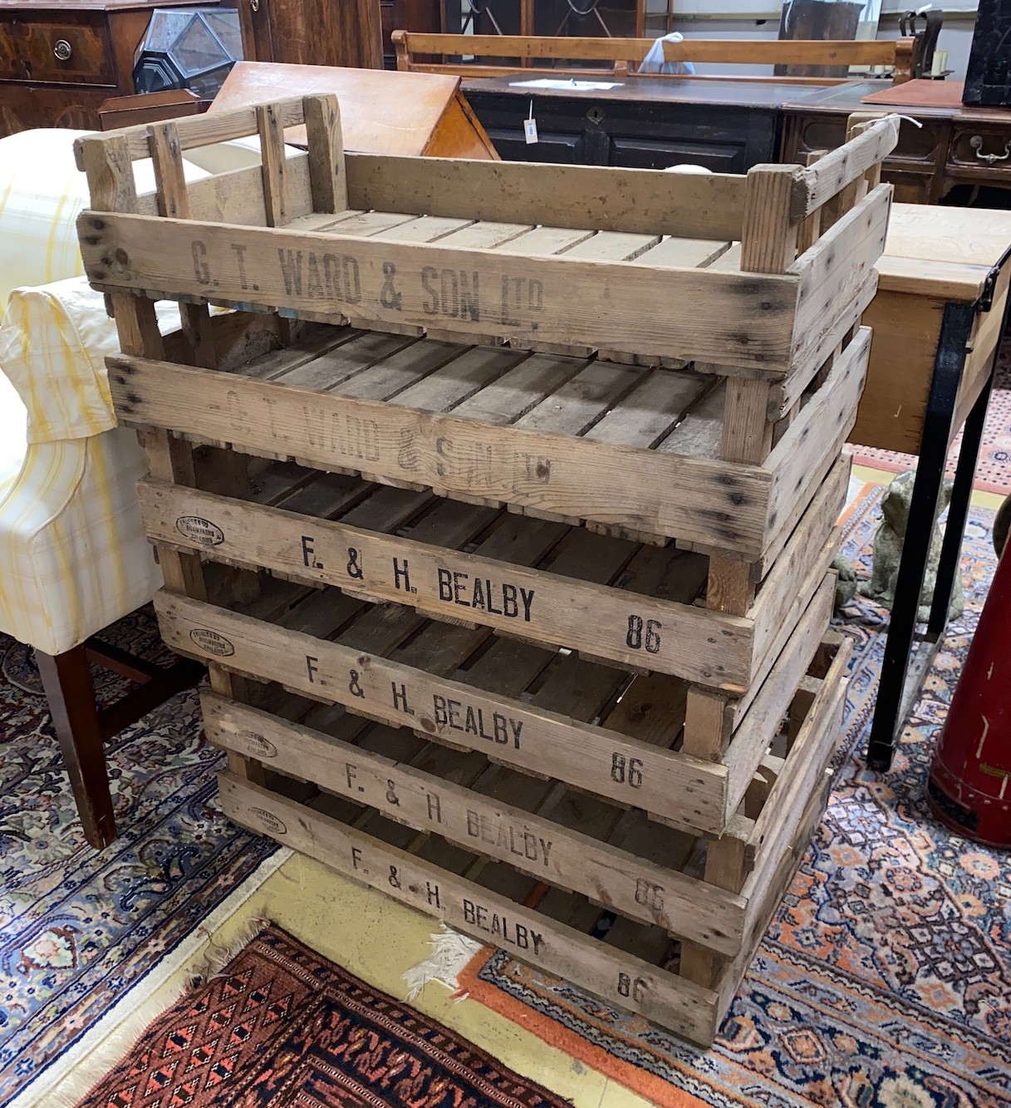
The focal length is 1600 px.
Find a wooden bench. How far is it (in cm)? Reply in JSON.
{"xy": [631, 53], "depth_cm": 429.6}
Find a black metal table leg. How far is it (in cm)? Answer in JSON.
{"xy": [920, 526], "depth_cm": 228.3}
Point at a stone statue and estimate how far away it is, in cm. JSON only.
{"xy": [895, 551], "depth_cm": 285.4}
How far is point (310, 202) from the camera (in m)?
2.21
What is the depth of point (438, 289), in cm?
174.5
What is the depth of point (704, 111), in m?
4.16
